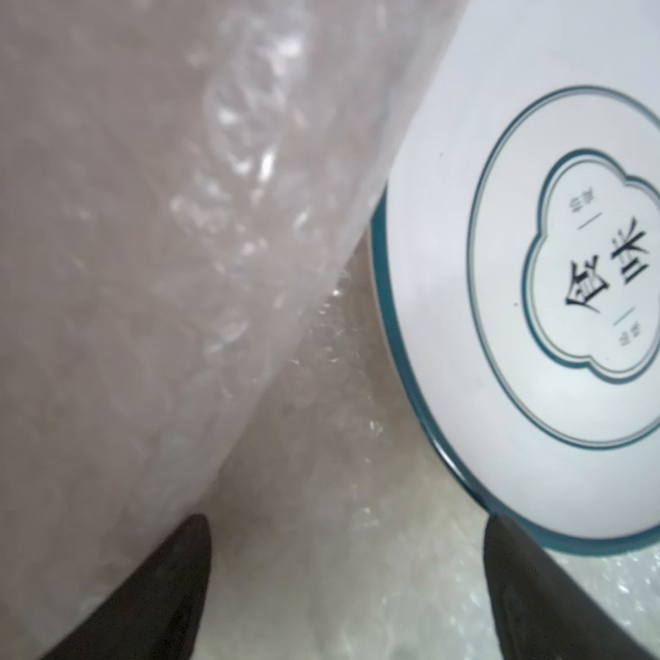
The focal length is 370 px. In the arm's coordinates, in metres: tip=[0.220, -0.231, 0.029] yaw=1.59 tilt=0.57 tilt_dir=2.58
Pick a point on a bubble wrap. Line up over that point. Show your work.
Bubble wrap: at (349, 528)
Going straight down, the gripper lands at: (330, 512)
Error right in the picture ≈ 0.006 m
Error up in the picture ≈ -0.006 m
Picture right, in the arm's axes = (cos(yaw), sin(yaw)) = (cos(1.59), sin(1.59)) = (-0.019, 1.000)
Picture up, in the arm's axes = (-sin(yaw), cos(yaw)) = (-1.000, -0.019)
Move = error right × picture right + error up × picture up = 0.006 × (-0.019, 1.000) + (-0.006) × (-1.000, -0.019) = (0.006, 0.006) m
New position = tip + move = (0.220, -0.231) + (0.006, 0.006) = (0.226, -0.225) m
Distance to move = √(0.006² + 0.006²) = 0.008 m
Lined up before the move (within 0.02 m)? 0.008 < 0.02, so yes
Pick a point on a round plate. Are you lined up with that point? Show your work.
Round plate: at (584, 248)
Going straight down, the gripper lands at: (330, 512)
Error right in the picture ≈ 0.091 m
Error up in the picture ≈ 0.075 m
Picture right, in the arm's axes = (cos(yaw), sin(yaw)) = (cos(1.59), sin(1.59)) = (-0.019, 1.000)
Picture up, in the arm's axes = (-sin(yaw), cos(yaw)) = (-1.000, -0.019)
Move = error right × picture right + error up × picture up = 0.091 × (-0.019, 1.000) + 0.075 × (-1.000, -0.019) = (-0.077, 0.090) m
New position = tip + move = (0.220, -0.231) + (-0.077, 0.090) = (0.143, -0.141) m
Distance to move = √((-0.077)² + 0.090²) = 0.118 m
Lined up (within 0.02 m)? 0.118 ≥ 0.02, so no
